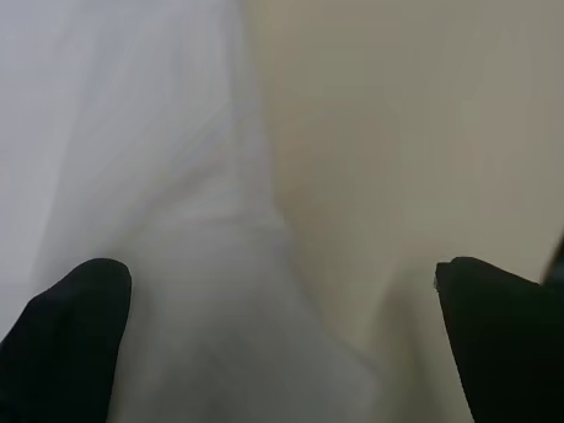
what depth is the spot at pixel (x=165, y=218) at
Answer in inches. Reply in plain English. The distance between the lens and the spot at pixel (x=165, y=218) is 4.3 in.
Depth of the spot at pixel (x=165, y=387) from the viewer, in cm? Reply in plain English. From the viewpoint of this photo, the spot at pixel (x=165, y=387) is 8.6 cm away.
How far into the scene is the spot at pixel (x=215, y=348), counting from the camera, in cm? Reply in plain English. The spot at pixel (x=215, y=348) lies at roughly 9.2 cm from the camera.
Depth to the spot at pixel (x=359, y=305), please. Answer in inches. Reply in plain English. The spot at pixel (x=359, y=305) has a depth from the camera of 4.1 in.
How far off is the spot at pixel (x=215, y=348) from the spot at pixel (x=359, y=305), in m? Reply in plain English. Measured point to point, the spot at pixel (x=359, y=305) and the spot at pixel (x=215, y=348) are 0.032 m apart.
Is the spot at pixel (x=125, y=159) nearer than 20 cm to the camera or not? Yes.
